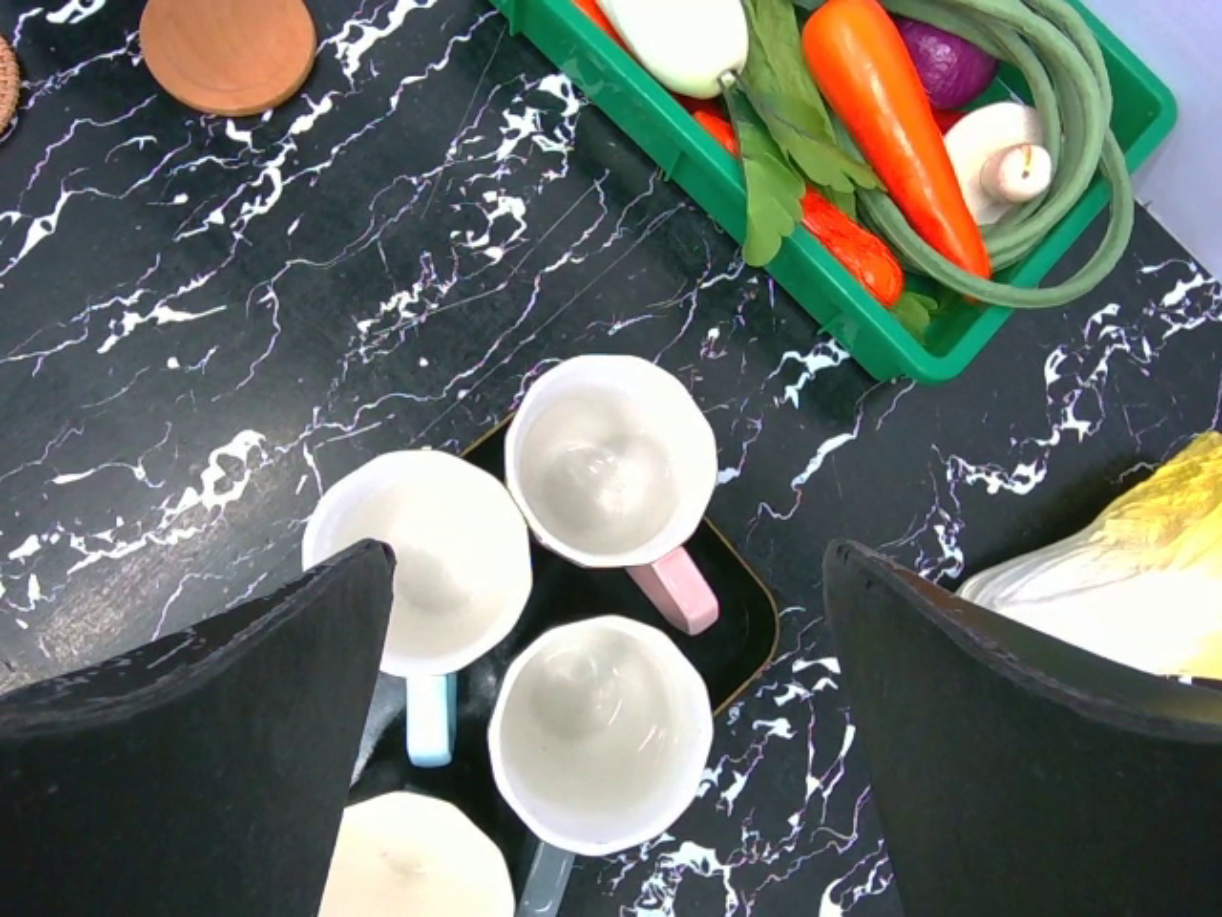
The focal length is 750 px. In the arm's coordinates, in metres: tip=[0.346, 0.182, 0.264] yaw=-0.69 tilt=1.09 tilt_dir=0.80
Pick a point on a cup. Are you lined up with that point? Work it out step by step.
Cup: pixel (608, 440)
Spot straight below the gripper: (543, 606)
Offset right in the picture: about 0.022 m
Offset up in the picture: about 0.067 m
Picture right, in the arm's axes = (cos(yaw), sin(yaw)) = (cos(-0.69), sin(-0.69)) = (0.771, -0.637)
Picture up, in the arm's axes = (-sin(yaw), cos(yaw)) = (0.637, 0.771)
Move = offset right * picture right + offset up * picture up = 0.022 * (0.771, -0.637) + 0.067 * (0.637, 0.771) = (0.060, 0.038) m
New position = tip + move = (0.346, 0.182) + (0.060, 0.038) = (0.406, 0.220) m
Length of the move = sqrt(0.060^2 + 0.038^2) = 0.071 m
Lined up (within 0.02 m)? 0.071 >= 0.02, so no
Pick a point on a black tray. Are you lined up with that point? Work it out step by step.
Black tray: pixel (736, 648)
Spot straight below the gripper: (543, 606)
Offset right in the picture: about 0.102 m
Offset up in the picture: about -0.023 m
Picture right, in the arm's axes = (cos(yaw), sin(yaw)) = (cos(-0.69), sin(-0.69)) = (0.771, -0.637)
Picture up, in the arm's axes = (-sin(yaw), cos(yaw)) = (0.637, 0.771)
Move = offset right * picture right + offset up * picture up = 0.102 * (0.771, -0.637) + (-0.023) * (0.637, 0.771) = (0.064, -0.083) m
New position = tip + move = (0.346, 0.182) + (0.064, -0.083) = (0.410, 0.099) m
Length of the move = sqrt(0.064^2 + (-0.083)^2) = 0.105 m
Lined up (within 0.02 m)? 0.105 >= 0.02, so no
